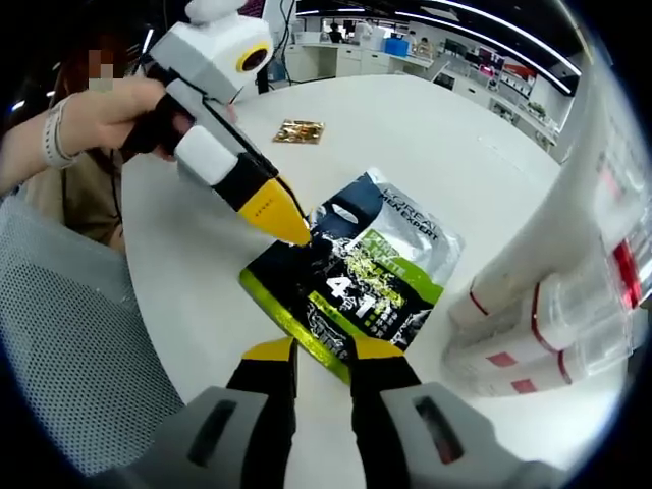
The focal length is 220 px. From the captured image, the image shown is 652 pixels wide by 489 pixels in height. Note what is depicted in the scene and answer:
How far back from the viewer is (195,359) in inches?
4.28

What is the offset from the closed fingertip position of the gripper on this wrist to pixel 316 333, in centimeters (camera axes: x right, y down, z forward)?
(-1.6, -0.1, -0.5)

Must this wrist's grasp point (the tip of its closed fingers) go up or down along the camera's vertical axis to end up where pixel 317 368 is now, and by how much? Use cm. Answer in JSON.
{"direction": "down", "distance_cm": 1.9}

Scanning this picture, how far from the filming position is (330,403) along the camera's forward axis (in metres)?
0.100

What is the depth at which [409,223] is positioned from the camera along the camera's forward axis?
0.172 m

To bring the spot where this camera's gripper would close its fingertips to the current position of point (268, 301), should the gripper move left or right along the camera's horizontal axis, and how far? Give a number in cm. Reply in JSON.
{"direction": "left", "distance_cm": 4.8}

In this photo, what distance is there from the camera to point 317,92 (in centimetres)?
40.3

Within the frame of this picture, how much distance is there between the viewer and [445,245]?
0.164 meters

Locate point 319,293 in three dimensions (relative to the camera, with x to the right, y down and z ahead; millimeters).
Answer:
(-3, 33, 136)

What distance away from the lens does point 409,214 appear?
0.177 meters

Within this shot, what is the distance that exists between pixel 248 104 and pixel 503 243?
0.496 metres

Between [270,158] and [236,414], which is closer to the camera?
[236,414]

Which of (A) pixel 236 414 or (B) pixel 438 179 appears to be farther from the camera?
(B) pixel 438 179

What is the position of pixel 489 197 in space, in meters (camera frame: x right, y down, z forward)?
(0.215, -0.060, 0.213)

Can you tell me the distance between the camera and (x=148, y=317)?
0.120m

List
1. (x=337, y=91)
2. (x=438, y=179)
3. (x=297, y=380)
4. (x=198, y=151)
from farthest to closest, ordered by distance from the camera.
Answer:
1. (x=337, y=91)
2. (x=438, y=179)
3. (x=297, y=380)
4. (x=198, y=151)

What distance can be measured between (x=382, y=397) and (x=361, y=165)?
220 millimetres

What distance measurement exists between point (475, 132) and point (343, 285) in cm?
48.2

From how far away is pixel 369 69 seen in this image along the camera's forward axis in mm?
1921

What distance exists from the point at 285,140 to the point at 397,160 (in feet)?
0.478

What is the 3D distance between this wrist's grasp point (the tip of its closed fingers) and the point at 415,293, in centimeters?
5.6

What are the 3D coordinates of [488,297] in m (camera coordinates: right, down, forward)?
(0.092, 0.031, 0.092)

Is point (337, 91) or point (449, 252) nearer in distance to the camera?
point (449, 252)

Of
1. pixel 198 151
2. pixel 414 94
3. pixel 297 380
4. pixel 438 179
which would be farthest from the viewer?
pixel 414 94

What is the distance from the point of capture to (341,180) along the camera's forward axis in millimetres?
208

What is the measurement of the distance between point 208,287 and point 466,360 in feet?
0.582

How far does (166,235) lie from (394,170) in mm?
250
